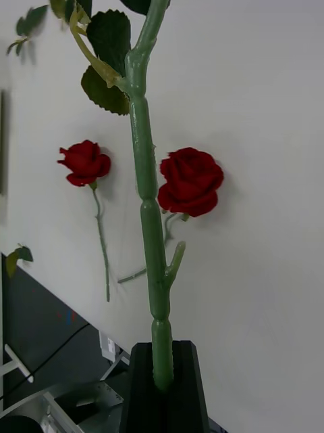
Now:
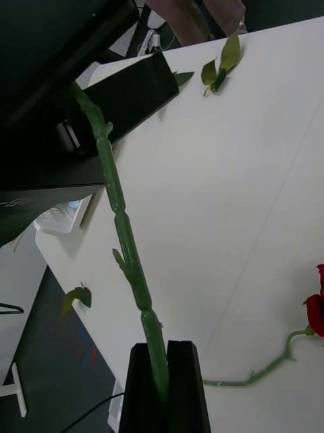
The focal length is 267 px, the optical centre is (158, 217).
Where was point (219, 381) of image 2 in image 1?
[134, 274]
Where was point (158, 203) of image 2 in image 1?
[56, 150]
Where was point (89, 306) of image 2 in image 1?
[32, 261]
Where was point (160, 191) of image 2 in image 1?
[54, 138]
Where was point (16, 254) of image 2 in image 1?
out of view
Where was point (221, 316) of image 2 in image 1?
[123, 226]
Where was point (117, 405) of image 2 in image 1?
[105, 340]
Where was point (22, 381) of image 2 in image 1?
[19, 355]
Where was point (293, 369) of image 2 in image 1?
[173, 244]
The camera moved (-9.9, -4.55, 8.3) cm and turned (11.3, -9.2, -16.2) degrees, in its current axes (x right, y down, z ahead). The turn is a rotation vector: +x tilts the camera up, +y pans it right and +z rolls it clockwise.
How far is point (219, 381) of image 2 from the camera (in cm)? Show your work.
Same point in image 1: (134, 274)
Lens distortion: small
With the camera's turn undone = (134, 274) rotated by (-11.3, 9.2, 16.2) degrees = (153, 328)
Shift in x = 153 - 219 = -66 px
Pixels from centre = 153 - 158 = -5 px
Depth = (focal length * move right - pixels from centre * move ahead) / shift = (267 * (-9.9) - (-5) * 8.3) / (-66) = (-2643.3 - (-41.5)) / (-66) = -2601.8 / (-66) = 39.4 cm
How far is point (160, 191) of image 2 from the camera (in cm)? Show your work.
Same point in image 1: (54, 138)
Lens distortion: small
With the camera's turn undone = (54, 138) rotated by (-11.3, 9.2, 16.2) degrees = (120, 177)
Shift in x = 120 - 160 = -40 px
Pixels from centre = 120 - 158 = -38 px
Depth = (focal length * move right - pixels from centre * move ahead) / shift = (267 * (-9.9) - (-38) * 8.3) / (-40) = (-2643.3 - (-315.4)) / (-40) = -2327.9 / (-40) = 58.2 cm
